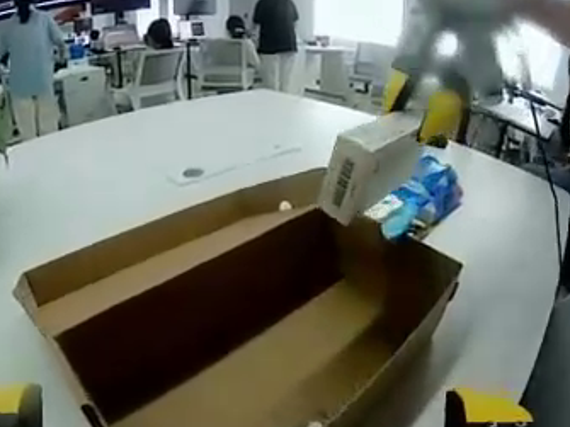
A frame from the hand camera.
The depth of point [330, 50] is fourteen feet.
Point [143, 60] sits seven feet from the camera.
From the viewpoint of this photo, point [77, 50] is fourteen feet away.
